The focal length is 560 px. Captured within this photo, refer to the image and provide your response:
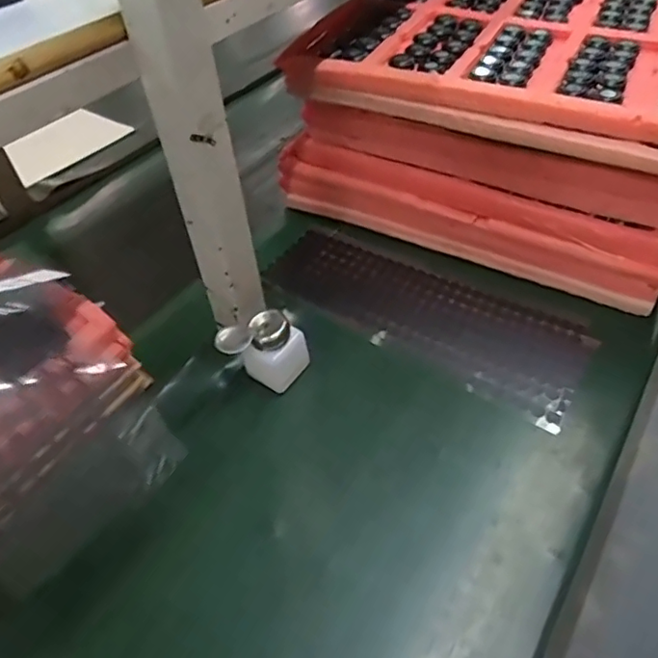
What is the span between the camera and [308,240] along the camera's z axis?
29.08 inches

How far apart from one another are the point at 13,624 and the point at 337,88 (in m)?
0.577

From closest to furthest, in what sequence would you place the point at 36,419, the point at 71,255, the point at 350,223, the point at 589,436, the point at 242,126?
1. the point at 36,419
2. the point at 589,436
3. the point at 350,223
4. the point at 71,255
5. the point at 242,126

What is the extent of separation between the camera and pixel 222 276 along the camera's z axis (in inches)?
21.07

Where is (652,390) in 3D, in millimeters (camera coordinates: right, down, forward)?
(870, 163, 1470)

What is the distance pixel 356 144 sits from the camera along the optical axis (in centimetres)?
68.6

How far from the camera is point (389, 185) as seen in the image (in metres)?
0.688

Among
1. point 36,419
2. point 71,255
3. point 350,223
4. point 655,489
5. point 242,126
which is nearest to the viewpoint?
point 36,419

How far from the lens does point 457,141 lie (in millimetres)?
608

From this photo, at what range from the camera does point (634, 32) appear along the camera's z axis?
59.1cm

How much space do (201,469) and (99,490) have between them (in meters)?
0.090

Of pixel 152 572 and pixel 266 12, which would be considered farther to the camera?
pixel 152 572

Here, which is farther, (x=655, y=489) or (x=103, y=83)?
(x=655, y=489)

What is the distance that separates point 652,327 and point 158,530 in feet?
1.821

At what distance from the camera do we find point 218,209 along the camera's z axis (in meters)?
0.485

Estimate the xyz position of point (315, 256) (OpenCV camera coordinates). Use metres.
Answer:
(-0.017, -0.096, 0.726)

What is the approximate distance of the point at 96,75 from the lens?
0.392 m

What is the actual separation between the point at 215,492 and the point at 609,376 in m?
0.424

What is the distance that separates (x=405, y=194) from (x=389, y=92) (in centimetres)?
13.5

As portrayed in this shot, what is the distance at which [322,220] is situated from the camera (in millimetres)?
764

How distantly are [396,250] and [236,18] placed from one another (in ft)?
1.131

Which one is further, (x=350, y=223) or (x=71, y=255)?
(x=71, y=255)

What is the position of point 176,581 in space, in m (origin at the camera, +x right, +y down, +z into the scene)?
(-0.134, 0.222, 0.533)
